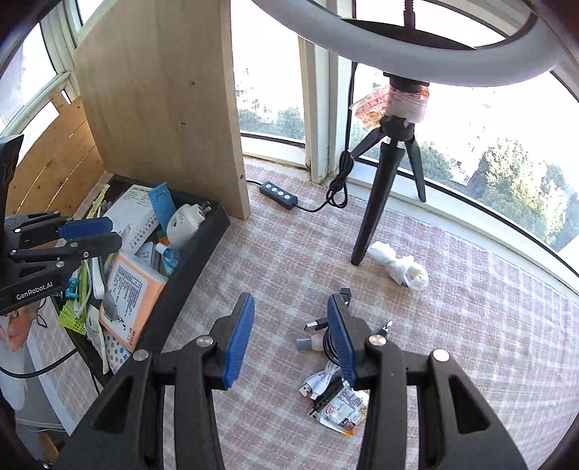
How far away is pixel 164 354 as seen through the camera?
70 mm

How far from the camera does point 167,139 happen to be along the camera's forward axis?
27.5 cm

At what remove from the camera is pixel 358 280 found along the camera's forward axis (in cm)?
27.4

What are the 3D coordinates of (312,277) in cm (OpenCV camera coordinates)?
(2.9, 4.7, 28.2)

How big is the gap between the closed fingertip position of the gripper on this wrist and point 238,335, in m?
0.05

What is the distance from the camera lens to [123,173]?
1.410ft

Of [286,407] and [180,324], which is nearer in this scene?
[286,407]

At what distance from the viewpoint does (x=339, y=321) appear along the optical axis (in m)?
0.09

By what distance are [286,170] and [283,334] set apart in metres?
0.27

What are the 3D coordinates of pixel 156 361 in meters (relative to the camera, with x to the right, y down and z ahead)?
(-0.051, 0.047, 0.065)

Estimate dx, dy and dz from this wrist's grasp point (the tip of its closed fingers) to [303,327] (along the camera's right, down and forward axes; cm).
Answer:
(1.5, 6.7, 12.3)

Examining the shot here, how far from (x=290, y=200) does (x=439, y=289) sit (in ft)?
0.83

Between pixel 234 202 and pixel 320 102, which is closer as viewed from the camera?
pixel 320 102

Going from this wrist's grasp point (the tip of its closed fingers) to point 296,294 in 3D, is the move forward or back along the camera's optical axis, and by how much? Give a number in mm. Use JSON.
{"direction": "forward", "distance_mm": 144}

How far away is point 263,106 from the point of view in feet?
1.15

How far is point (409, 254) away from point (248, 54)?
15.88 inches

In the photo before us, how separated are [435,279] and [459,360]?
0.12 m

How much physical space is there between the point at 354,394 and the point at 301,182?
32.2cm

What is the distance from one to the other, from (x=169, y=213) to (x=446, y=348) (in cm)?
45.1

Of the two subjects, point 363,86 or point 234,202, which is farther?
point 234,202

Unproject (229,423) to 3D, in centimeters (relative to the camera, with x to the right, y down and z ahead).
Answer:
(-7.2, 22.2, 19.4)

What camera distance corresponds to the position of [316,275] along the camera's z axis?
0.928ft

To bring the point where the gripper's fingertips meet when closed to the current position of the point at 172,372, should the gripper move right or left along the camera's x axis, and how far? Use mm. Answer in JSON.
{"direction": "left", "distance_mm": 44}

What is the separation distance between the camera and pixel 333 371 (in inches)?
8.50

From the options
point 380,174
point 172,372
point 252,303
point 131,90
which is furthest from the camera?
point 131,90

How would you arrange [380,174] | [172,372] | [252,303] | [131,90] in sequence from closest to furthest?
1. [172,372]
2. [252,303]
3. [380,174]
4. [131,90]

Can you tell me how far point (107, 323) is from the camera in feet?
0.68
